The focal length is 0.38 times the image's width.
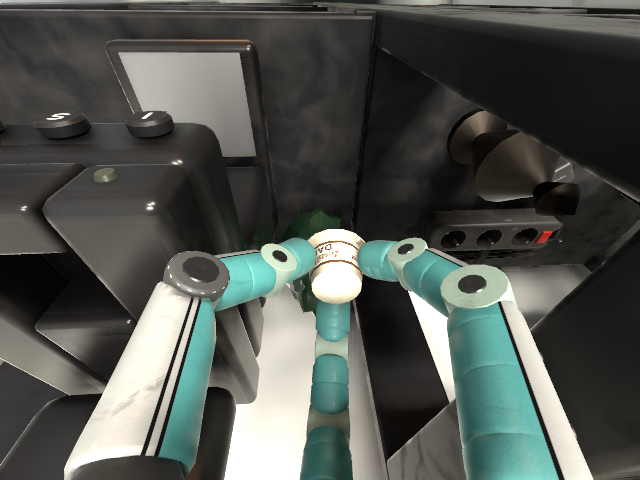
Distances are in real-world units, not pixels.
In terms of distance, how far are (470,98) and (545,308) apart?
1.823ft

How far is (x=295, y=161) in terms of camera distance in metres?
0.351

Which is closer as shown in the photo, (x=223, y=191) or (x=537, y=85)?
(x=537, y=85)

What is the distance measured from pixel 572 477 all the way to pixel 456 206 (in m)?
0.430

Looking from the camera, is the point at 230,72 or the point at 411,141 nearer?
the point at 230,72

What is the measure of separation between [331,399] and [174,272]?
8.7 cm

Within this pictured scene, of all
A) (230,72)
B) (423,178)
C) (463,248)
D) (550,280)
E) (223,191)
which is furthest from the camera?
(550,280)

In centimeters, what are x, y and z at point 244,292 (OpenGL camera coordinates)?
(-2.5, -1.8, -8.8)

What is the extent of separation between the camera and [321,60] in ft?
0.905

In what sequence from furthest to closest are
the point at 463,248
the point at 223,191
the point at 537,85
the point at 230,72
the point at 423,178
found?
the point at 463,248 > the point at 423,178 > the point at 230,72 > the point at 223,191 > the point at 537,85

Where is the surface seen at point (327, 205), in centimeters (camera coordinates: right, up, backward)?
(1.2, 5.3, -40.2)

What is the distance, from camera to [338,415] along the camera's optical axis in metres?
0.112

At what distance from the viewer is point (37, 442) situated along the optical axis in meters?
0.147

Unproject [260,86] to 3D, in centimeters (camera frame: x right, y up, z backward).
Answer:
(-6.2, 16.0, -27.3)

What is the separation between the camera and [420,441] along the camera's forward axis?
193 millimetres

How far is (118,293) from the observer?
0.372 ft

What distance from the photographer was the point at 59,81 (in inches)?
10.83

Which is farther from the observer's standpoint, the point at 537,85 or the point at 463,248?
the point at 463,248

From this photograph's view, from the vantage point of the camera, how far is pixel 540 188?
0.772ft

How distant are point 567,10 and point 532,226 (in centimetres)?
47.7

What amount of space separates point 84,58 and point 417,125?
1.206 feet

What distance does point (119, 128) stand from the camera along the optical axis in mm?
133

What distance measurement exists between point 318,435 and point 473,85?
6.44 inches
